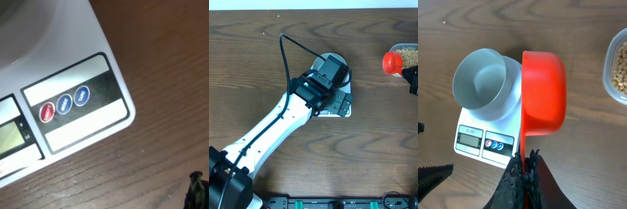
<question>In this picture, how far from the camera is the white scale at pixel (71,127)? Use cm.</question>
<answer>It's about 21.4 cm away.</answer>
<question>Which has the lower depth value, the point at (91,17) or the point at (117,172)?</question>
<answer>the point at (91,17)</answer>
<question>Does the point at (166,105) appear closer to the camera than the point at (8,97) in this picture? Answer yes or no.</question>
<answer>no</answer>
